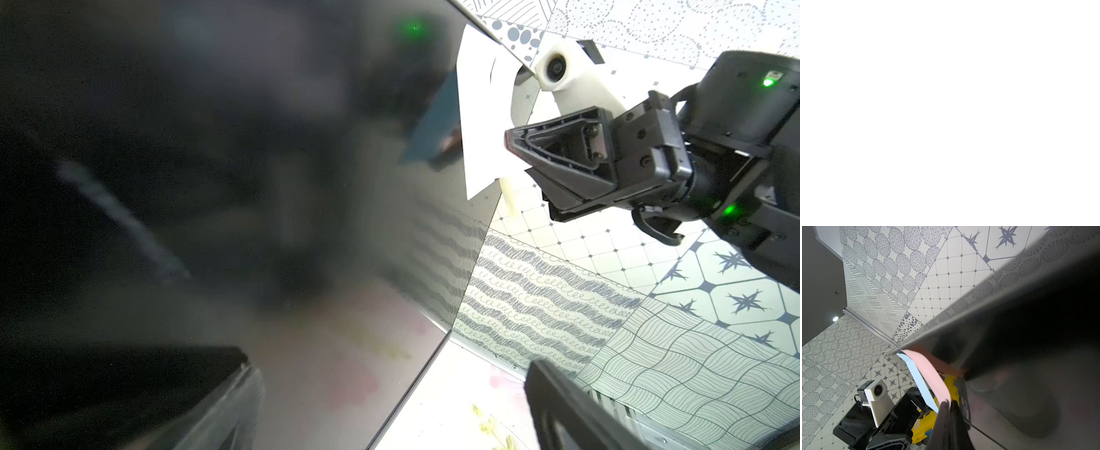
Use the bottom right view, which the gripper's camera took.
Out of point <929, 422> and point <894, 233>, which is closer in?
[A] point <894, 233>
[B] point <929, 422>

[A] point <894, 233>

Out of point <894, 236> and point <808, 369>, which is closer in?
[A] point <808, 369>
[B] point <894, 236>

[B] point <894, 236>

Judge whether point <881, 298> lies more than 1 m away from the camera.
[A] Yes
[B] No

[B] No

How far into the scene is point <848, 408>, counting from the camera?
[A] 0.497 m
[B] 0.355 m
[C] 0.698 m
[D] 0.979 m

[C] 0.698 m

